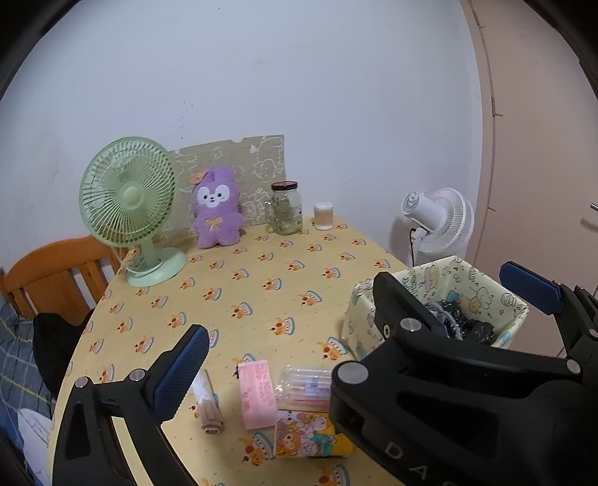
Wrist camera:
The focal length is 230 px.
How far from the camera would you say pixel 188,427 is? Use centimetres.
18.9

Guess how far pixel 397,315 is from the lens. Use centimetres.
8.0

Estimate the distance from the camera to pixel 192,267. Use centimetres.
50.9

Looking at this photo, what's the depth of pixel 227,105? Use centimetres.
52.7

please estimate depth for pixel 282,170
Use centimetres.
67.4

Estimate the distance that separates pixel 282,170 and pixel 181,376. Use centimetres.
68.1

